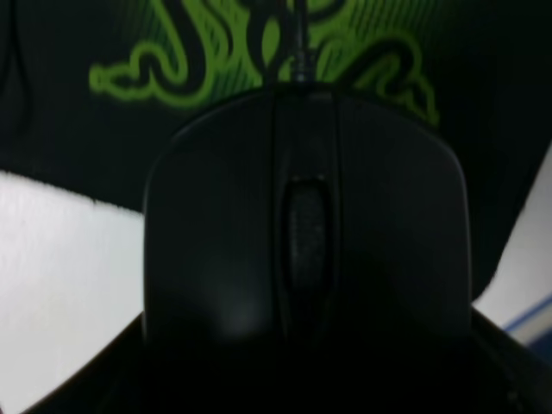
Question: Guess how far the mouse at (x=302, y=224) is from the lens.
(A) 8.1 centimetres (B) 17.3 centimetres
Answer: A

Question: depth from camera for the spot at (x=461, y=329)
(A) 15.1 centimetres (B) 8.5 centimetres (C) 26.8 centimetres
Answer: B

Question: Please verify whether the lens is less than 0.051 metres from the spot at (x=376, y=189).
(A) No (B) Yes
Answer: A

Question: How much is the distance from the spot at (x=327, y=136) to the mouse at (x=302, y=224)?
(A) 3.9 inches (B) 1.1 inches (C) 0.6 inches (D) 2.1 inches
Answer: C

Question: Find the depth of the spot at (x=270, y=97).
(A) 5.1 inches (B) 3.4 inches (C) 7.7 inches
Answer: B

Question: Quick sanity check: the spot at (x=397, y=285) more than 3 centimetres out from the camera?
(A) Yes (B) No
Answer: A

